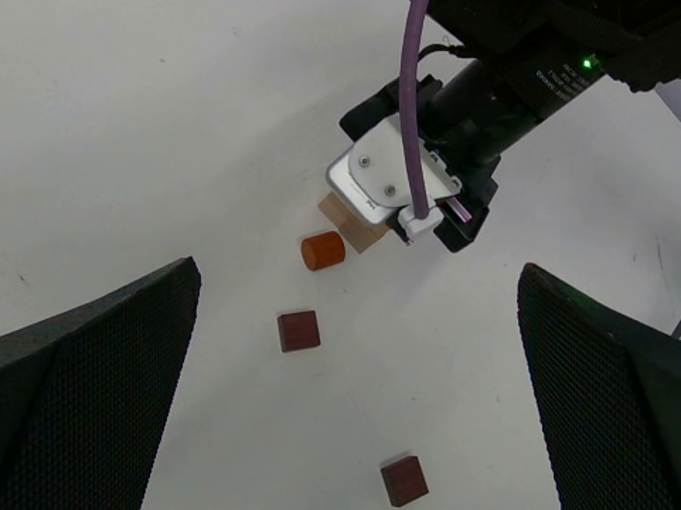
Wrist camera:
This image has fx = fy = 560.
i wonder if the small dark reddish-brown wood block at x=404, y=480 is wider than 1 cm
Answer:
Yes
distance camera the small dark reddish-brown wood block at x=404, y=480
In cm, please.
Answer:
Approximately 44.5 cm
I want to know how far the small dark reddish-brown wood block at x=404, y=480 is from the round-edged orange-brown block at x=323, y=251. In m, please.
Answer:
Approximately 0.198 m
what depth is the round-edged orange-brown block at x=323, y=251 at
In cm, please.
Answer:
Approximately 47.6 cm
